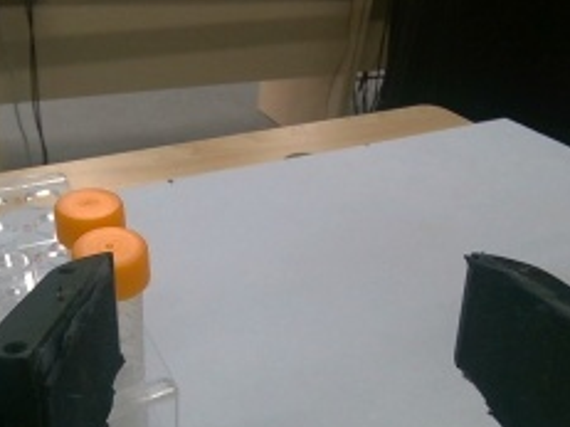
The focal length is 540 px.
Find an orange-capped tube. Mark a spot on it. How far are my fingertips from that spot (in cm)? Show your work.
Where the fingertips would meet: pixel (281, 290), depth ≈ 11.2 cm
Orange-capped tube: pixel (87, 211), depth ≈ 15.9 cm
Forward = object depth - fingertip depth = 15.9 - 11.2 = 4.7 cm
Right of the fingertips ≈ -5.3 cm
Down from the fingertips ≈ -2.3 cm
Straight-line distance = √(forward² + right² + down²) = √(4.7² + (-5.3)² + (-2.3)²) = 7.4 cm
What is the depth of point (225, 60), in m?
1.60
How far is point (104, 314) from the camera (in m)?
0.09
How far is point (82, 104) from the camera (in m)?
2.33
